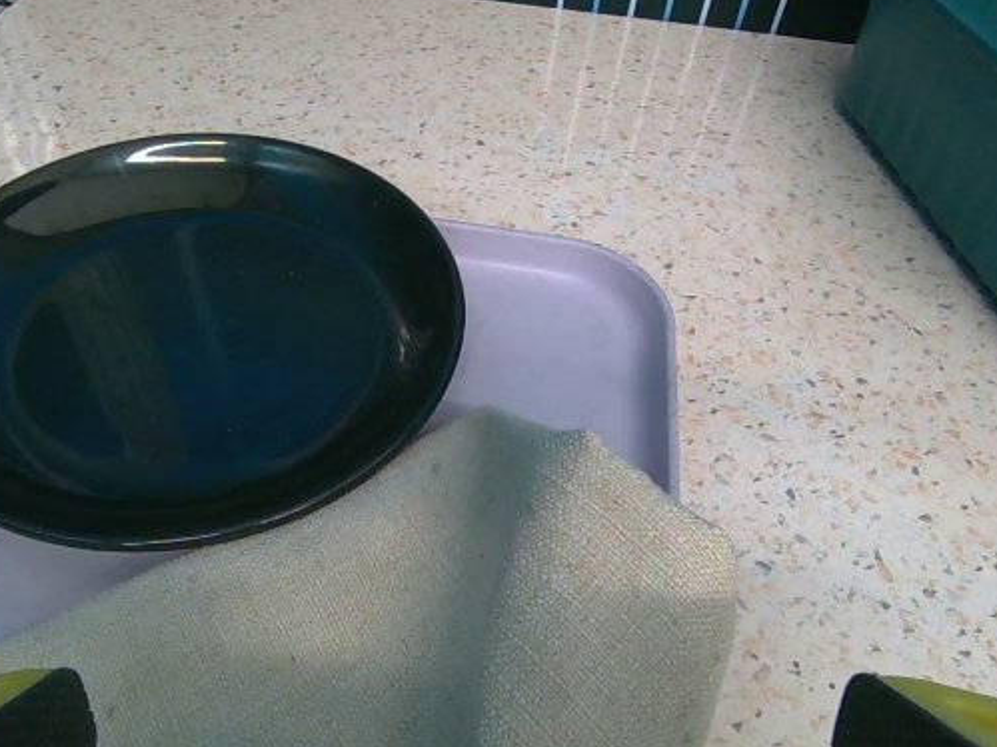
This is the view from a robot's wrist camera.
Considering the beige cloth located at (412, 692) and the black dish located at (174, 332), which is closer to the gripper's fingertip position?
the beige cloth

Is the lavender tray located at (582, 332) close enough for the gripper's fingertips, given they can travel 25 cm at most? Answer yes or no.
yes

